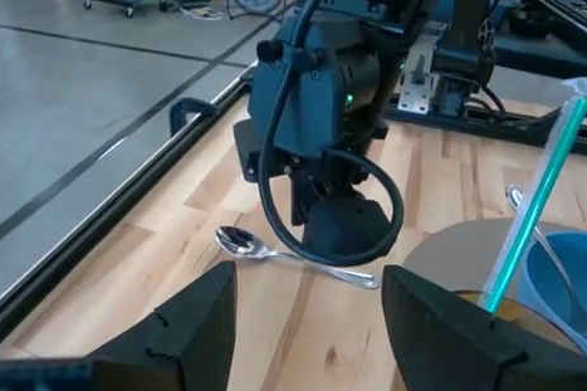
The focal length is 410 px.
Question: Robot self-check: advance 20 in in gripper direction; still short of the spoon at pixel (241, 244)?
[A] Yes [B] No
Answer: B

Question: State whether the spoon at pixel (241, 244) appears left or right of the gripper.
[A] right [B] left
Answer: B

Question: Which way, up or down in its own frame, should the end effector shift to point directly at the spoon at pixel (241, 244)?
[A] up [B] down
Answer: B

